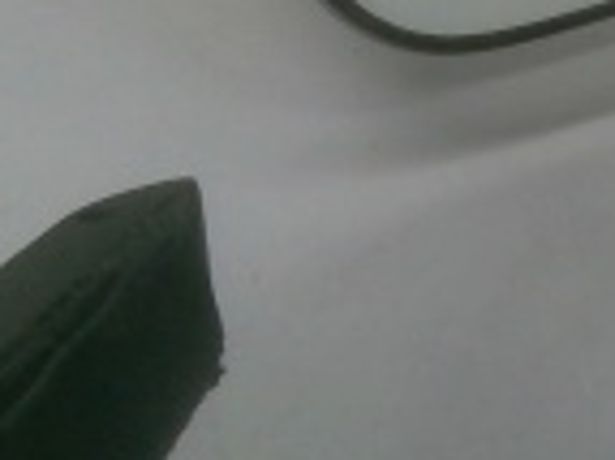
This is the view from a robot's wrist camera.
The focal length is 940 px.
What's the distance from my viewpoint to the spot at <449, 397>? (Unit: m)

Somewhere near 0.173 m.

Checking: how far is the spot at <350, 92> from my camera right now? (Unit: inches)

Around 8.8 in.

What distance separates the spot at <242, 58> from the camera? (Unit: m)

The spot at <242, 58> sits about 0.235 m away.

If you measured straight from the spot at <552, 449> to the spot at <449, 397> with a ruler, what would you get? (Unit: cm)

Looks like 2.1 cm.

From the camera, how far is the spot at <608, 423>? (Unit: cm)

It's roughly 16.5 cm from the lens.

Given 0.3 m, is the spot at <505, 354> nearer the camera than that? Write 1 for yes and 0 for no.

1

